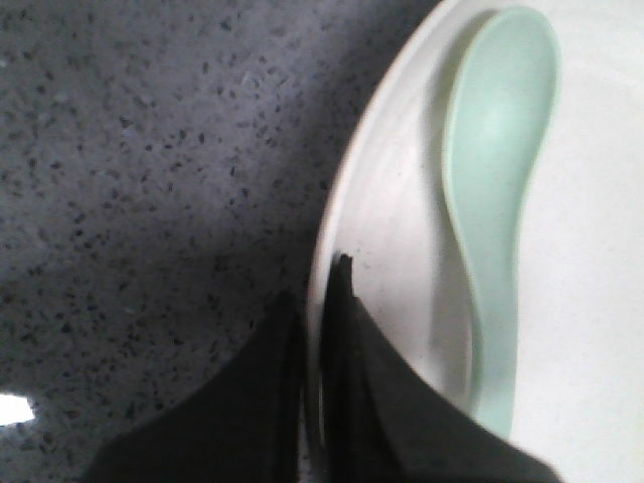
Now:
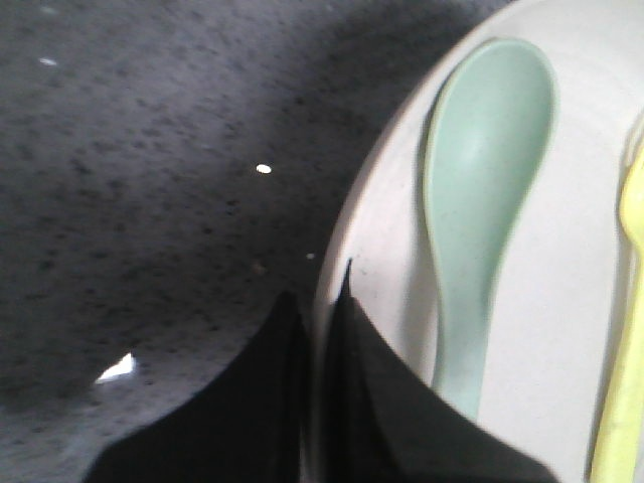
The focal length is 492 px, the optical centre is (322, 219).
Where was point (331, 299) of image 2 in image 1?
moved
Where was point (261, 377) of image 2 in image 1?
on the gripper
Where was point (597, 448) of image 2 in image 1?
out of view
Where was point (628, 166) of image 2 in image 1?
out of view
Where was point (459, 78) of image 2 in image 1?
moved
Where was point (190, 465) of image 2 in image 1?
on the gripper
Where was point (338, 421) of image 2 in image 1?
on the gripper
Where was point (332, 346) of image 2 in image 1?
on the gripper
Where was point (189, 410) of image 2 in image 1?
on the gripper
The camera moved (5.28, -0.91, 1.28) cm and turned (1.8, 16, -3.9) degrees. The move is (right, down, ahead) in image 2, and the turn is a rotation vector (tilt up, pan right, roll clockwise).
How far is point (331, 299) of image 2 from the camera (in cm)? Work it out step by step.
Same point in image 1: it moved, so can't triangulate
Depth ≈ 11.6 cm
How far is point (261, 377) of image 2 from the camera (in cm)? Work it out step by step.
Same point in image 1: it moves with the camera, so can't triangulate
Depth ≈ 8.1 cm
